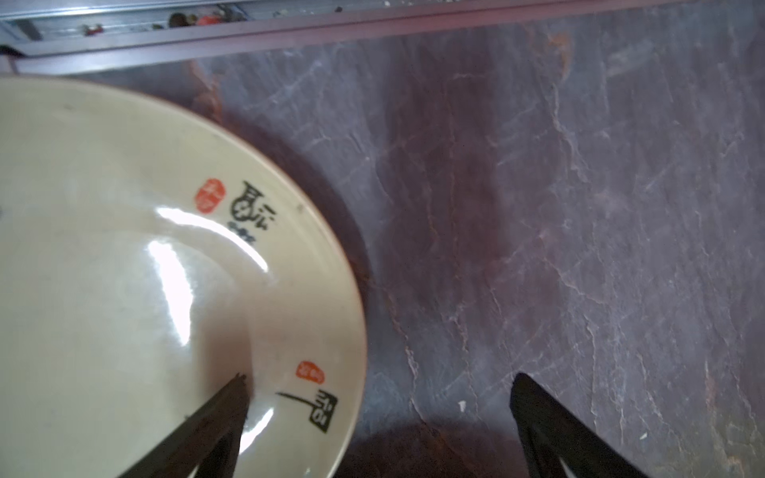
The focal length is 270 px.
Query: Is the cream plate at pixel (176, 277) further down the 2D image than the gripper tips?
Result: No
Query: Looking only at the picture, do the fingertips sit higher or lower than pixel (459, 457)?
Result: Higher
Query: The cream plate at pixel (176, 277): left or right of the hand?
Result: Left
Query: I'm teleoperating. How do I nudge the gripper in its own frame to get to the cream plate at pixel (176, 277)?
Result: Left: 69 mm, then up: 36 mm, then forward: 13 mm
